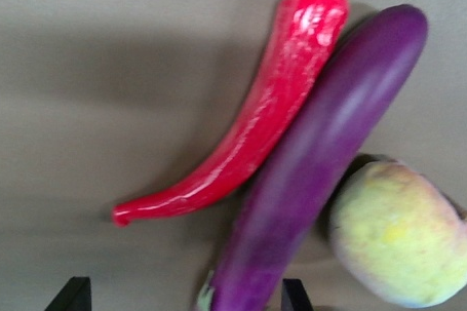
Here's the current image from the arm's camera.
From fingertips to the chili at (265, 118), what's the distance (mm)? 85
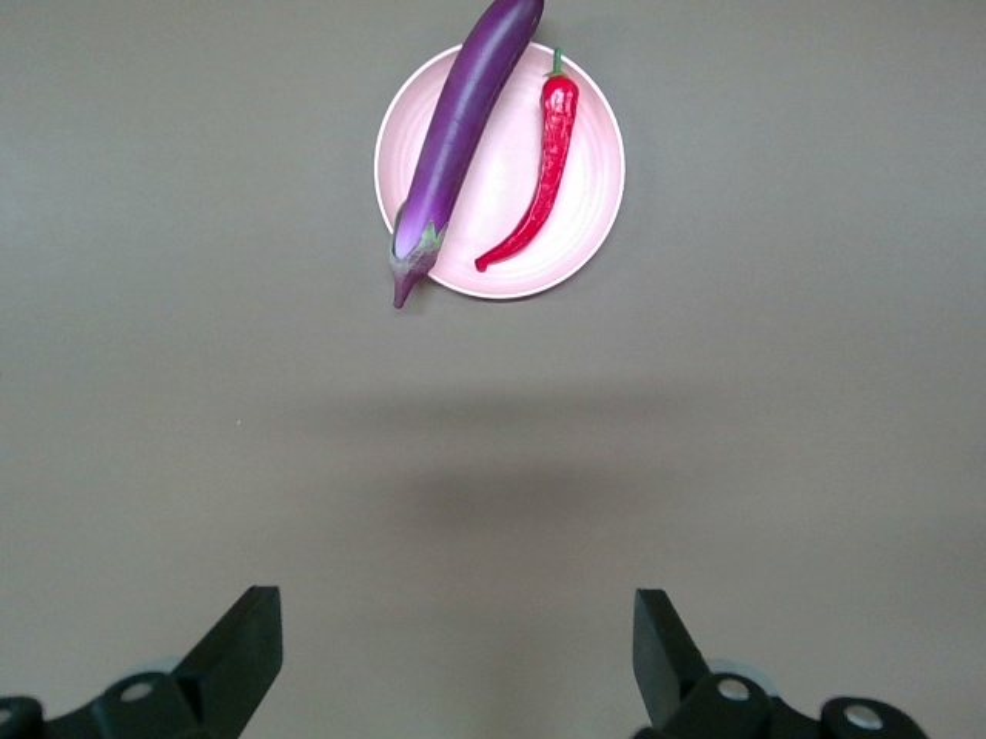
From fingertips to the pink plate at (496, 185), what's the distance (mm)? 387
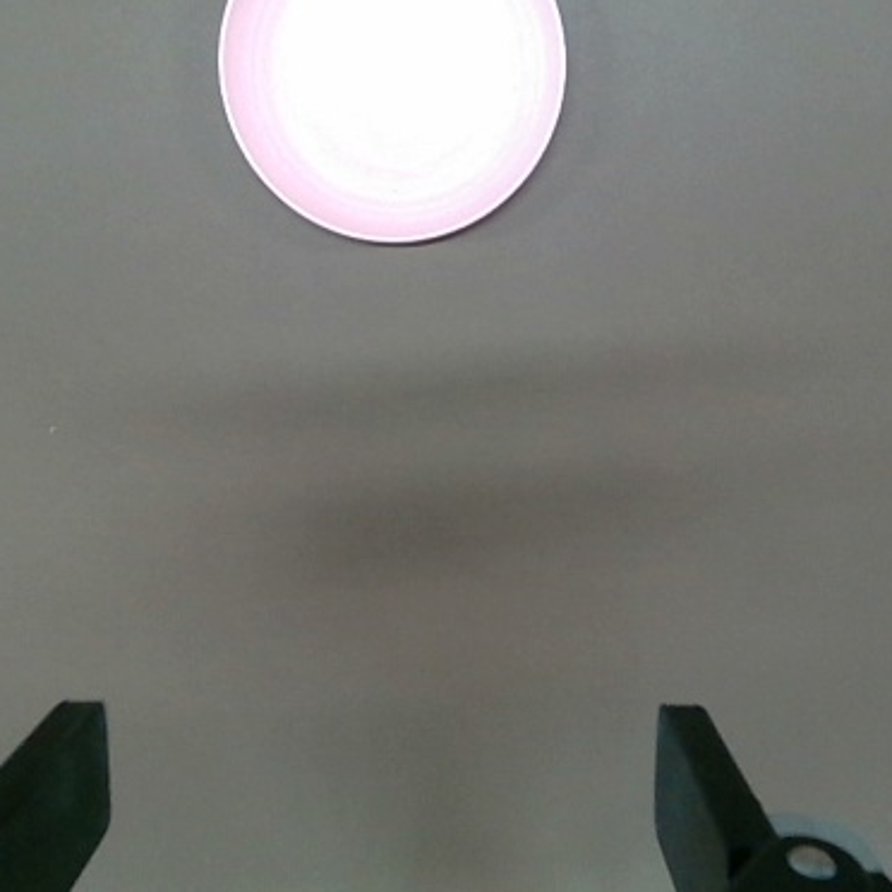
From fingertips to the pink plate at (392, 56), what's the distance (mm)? 447
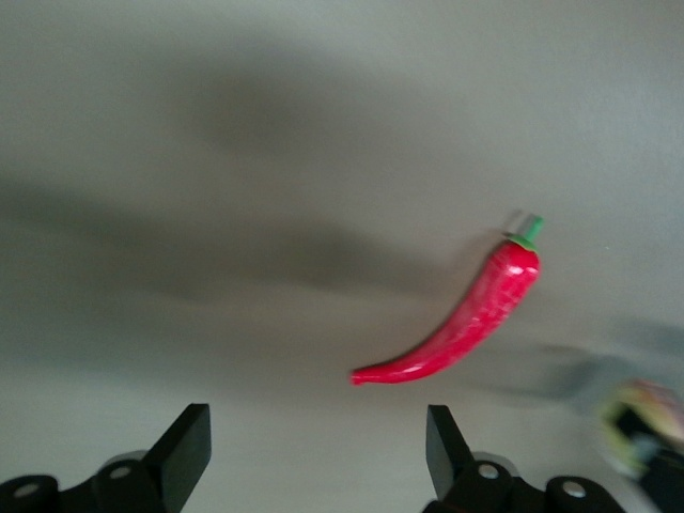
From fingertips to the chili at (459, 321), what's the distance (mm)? 164
